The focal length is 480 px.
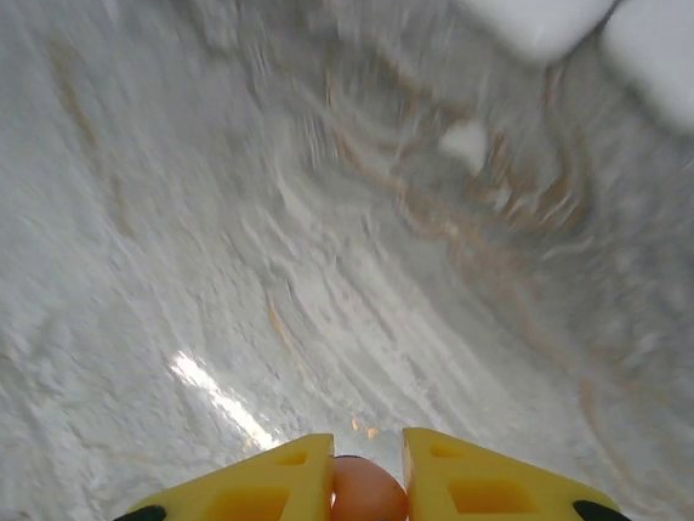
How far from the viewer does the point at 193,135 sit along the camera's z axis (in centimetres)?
23.2

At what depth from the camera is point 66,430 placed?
23.3cm

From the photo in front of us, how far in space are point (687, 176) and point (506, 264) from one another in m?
0.075

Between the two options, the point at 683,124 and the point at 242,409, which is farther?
the point at 242,409

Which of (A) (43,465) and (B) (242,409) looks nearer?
(B) (242,409)

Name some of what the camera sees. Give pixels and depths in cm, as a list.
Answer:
- salmon earbud (368,508): 8.0 cm

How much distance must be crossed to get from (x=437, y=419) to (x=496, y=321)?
0.153 ft

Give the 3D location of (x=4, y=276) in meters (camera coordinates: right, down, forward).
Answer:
(-0.180, 0.008, 0.252)

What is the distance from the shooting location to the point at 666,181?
0.583ft

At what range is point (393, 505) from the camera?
0.082 metres

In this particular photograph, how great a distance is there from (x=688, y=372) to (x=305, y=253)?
158 millimetres

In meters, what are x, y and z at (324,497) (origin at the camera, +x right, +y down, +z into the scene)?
(-0.004, 0.038, 0.075)

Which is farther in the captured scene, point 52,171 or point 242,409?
point 52,171

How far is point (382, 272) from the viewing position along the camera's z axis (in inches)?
7.94

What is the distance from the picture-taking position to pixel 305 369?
20.6 cm

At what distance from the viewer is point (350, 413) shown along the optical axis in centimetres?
19.8

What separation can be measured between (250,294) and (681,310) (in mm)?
175

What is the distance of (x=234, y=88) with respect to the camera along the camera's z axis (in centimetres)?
22.9
